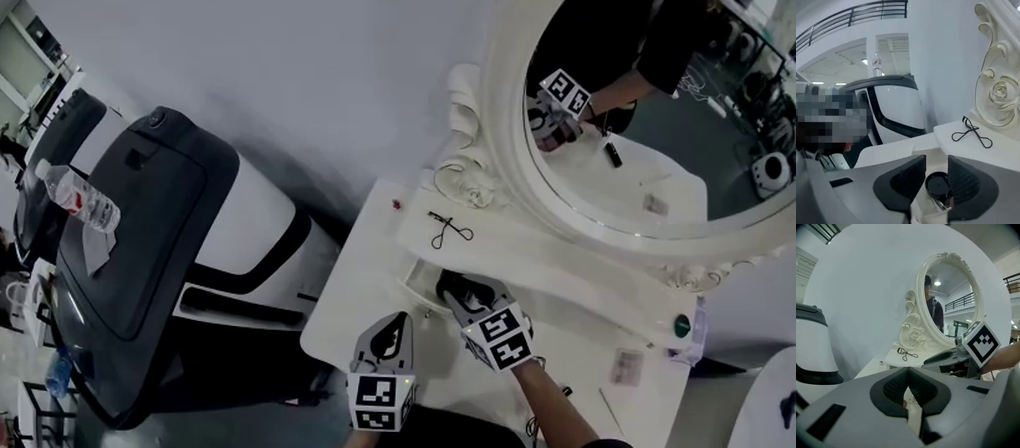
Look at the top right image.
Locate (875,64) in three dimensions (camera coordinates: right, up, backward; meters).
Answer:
(-0.250, 0.331, -0.604)

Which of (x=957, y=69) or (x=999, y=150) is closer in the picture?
(x=999, y=150)

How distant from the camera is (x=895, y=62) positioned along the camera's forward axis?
2.681 meters

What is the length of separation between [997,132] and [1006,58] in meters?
0.166

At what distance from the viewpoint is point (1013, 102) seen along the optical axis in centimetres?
7.8

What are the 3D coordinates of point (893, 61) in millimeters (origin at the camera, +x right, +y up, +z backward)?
(-551, 1613, -2660)

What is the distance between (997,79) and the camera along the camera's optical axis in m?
0.111

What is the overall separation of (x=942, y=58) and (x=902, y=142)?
1.551 ft

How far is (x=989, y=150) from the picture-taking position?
3.90 inches

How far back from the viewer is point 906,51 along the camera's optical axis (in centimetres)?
244.0

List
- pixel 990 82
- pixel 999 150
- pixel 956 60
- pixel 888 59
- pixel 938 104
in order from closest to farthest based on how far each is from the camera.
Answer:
pixel 999 150, pixel 990 82, pixel 956 60, pixel 938 104, pixel 888 59

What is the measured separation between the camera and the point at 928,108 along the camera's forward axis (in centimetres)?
87.1

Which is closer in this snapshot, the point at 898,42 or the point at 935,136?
the point at 935,136

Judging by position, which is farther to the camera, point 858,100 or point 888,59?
point 888,59

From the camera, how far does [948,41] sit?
309 millimetres

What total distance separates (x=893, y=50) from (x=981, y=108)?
295.8 centimetres

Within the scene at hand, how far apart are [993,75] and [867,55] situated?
7.868 ft

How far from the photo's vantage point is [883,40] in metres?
2.081

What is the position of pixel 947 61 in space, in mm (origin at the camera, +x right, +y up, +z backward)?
(180, 259, -361)

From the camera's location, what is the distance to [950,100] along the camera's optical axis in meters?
0.406

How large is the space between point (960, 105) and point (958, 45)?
10.29 inches

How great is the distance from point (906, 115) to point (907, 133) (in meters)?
0.116

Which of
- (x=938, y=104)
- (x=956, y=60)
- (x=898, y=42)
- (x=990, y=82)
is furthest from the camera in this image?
(x=898, y=42)
